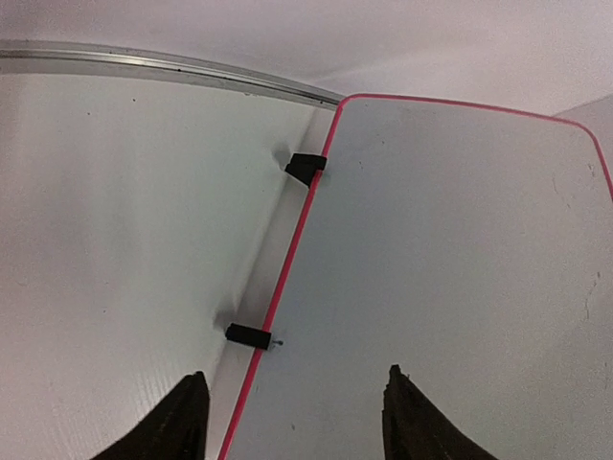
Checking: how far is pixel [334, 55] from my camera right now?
Its depth is about 32.6 cm.
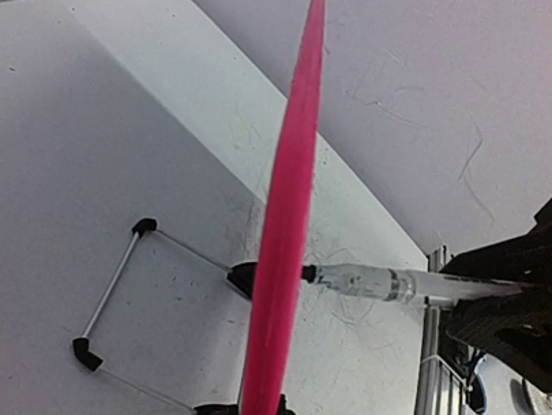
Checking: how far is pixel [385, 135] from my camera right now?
Its depth is about 81.6 cm.
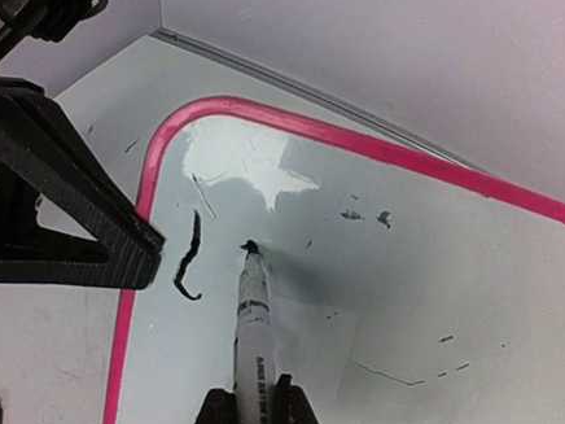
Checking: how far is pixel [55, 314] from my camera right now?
Its depth is about 35.3 cm.
